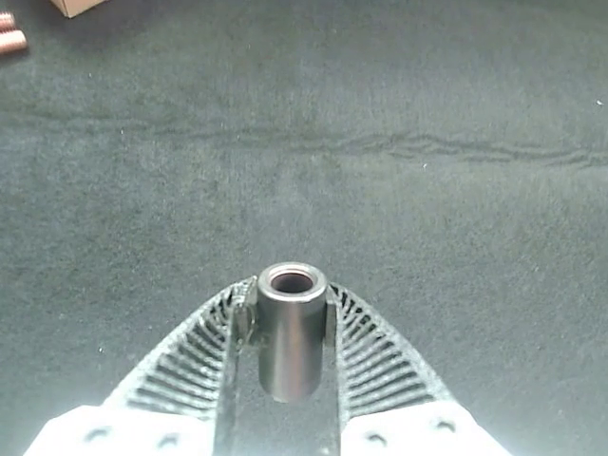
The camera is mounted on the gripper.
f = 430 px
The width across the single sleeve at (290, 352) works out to 0.021 metres.
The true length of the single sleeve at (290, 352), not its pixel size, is 0.044 metres.
